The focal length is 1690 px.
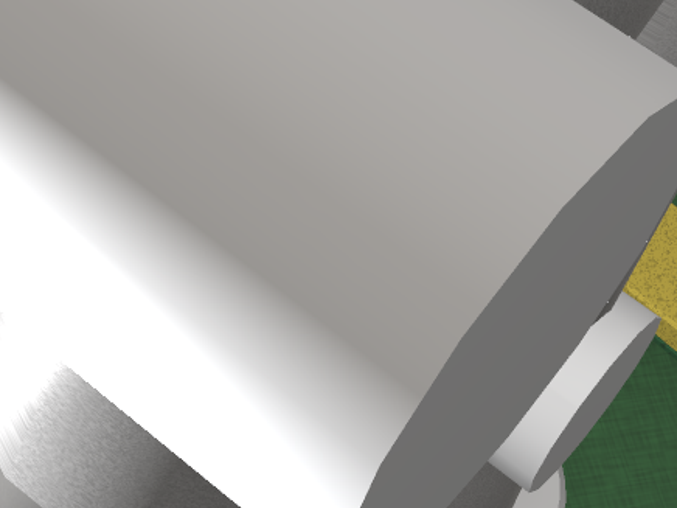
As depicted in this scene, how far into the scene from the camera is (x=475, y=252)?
0.226 meters

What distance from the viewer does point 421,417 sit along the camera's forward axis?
0.235 meters

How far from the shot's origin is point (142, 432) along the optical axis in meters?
0.283

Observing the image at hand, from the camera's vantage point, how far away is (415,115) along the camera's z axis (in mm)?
233

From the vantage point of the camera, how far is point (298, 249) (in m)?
0.232

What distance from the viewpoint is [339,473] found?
0.237 m

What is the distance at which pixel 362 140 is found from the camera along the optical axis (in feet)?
0.764

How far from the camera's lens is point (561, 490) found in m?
0.892
